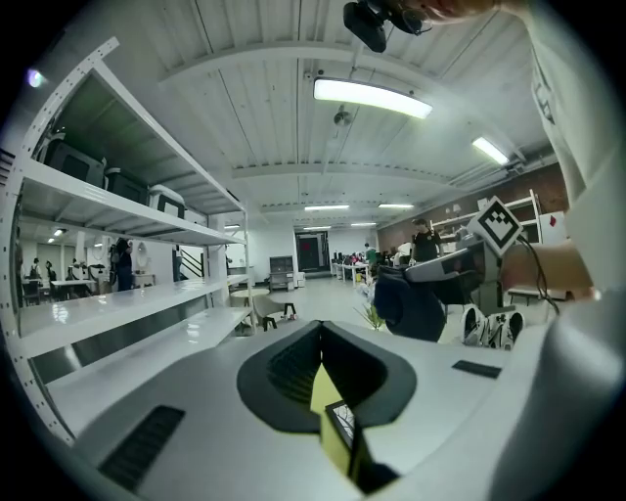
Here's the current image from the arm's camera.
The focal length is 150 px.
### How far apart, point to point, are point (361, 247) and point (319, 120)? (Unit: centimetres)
roughly 453.9 centimetres

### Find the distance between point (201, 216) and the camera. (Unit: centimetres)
Around 164.7 centimetres.

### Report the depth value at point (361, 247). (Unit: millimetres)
Close to 5436 millimetres.

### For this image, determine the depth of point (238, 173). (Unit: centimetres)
Its depth is about 233.3 centimetres.

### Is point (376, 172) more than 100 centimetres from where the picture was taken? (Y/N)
Y

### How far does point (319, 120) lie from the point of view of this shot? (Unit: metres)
Its depth is about 1.535 metres.

